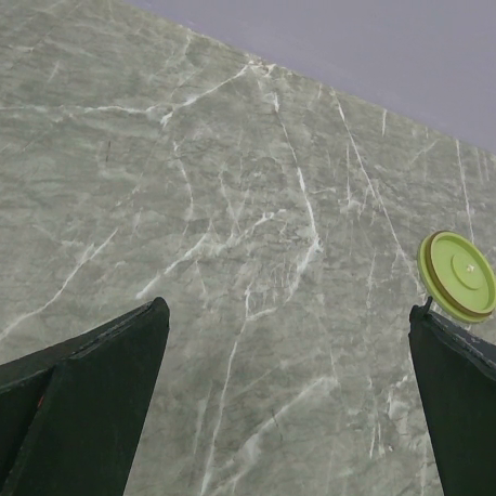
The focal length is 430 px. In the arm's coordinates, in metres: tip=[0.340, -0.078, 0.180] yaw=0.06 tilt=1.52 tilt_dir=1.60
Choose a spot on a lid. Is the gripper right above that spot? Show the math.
Lid: pixel (458, 275)
Where the gripper would land: (166, 424)
Error right in the picture ≈ 0.286 m
Error up in the picture ≈ 0.200 m
Picture right, in the arm's axes = (cos(yaw), sin(yaw)) = (cos(0.06), sin(0.06)) = (0.998, 0.060)
Picture up, in the arm's axes = (-sin(yaw), cos(yaw)) = (-0.060, 0.998)
Move = error right * picture right + error up * picture up = 0.286 * (0.998, 0.060) + 0.200 * (-0.060, 0.998) = (0.273, 0.217) m
New position = tip + move = (0.340, -0.078) + (0.273, 0.217) = (0.613, 0.139) m
Distance to move = sqrt(0.273^2 + 0.217^2) = 0.349 m
Lined up (within 0.02 m)? 0.349 >= 0.02, so no
